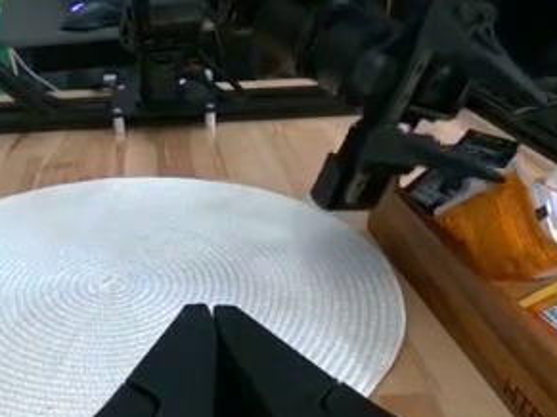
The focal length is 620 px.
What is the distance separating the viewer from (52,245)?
0.46 metres

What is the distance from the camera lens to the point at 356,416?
0.07 metres

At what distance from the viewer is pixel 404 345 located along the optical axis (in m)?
0.38

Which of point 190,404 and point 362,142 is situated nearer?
point 190,404

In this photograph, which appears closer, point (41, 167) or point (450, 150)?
point (450, 150)

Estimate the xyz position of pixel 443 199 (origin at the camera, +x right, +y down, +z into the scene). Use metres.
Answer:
(0.101, -0.005, 0.421)

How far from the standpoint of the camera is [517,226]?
1.220 feet

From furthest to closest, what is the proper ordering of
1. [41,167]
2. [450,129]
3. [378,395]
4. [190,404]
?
[450,129]
[41,167]
[378,395]
[190,404]

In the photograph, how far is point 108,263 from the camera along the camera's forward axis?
43.8 cm

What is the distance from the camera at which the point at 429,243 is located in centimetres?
40.6

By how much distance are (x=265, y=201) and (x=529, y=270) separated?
234 mm

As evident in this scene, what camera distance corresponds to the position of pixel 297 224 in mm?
505

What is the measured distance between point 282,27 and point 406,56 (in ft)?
0.32

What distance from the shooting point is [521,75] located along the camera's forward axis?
0.36 m

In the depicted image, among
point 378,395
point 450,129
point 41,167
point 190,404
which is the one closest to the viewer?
point 190,404

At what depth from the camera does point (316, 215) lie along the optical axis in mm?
521

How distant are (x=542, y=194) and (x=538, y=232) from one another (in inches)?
1.24

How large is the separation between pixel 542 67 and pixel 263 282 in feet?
9.10

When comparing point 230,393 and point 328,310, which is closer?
point 230,393

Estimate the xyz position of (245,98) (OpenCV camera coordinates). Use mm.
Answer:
(-43, -135, 776)

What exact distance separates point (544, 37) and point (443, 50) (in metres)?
2.69

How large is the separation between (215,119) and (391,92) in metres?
0.38

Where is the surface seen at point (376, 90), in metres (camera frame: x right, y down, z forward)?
(0.055, -0.070, 0.388)
